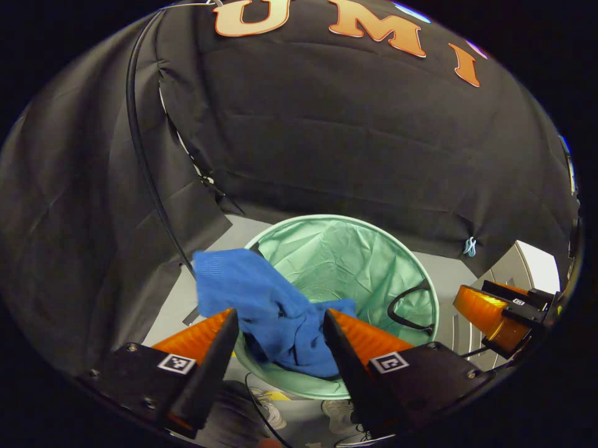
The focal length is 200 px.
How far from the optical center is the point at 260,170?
32.32 inches

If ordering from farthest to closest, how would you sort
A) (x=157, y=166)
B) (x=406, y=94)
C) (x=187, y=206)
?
1. (x=187, y=206)
2. (x=157, y=166)
3. (x=406, y=94)

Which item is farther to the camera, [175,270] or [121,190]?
[175,270]

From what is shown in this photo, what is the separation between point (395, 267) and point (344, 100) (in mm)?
604

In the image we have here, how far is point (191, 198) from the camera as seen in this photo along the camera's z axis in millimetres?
801

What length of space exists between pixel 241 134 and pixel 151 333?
3.637 ft

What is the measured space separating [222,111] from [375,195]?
0.748 m

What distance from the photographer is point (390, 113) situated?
1.778 feet

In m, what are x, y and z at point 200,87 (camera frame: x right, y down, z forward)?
(-0.372, -0.617, 0.529)

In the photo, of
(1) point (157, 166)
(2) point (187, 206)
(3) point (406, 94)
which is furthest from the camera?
(2) point (187, 206)

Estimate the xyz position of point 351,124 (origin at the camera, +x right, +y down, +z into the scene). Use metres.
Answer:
(0.192, -0.398, 0.603)

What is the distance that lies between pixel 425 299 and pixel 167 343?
16.90 inches

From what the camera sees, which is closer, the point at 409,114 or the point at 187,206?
the point at 409,114

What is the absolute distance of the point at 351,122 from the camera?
59.7cm

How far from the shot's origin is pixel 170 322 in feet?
2.146

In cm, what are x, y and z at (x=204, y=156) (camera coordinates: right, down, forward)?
(-41.4, -34.4, 76.7)

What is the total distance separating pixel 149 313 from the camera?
2.114 feet

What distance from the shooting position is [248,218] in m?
1.036

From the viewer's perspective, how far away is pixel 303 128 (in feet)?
2.114

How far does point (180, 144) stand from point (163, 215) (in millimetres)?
521

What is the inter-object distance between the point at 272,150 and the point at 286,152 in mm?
57

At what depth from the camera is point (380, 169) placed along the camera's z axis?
0.711 m

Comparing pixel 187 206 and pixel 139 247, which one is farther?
pixel 187 206
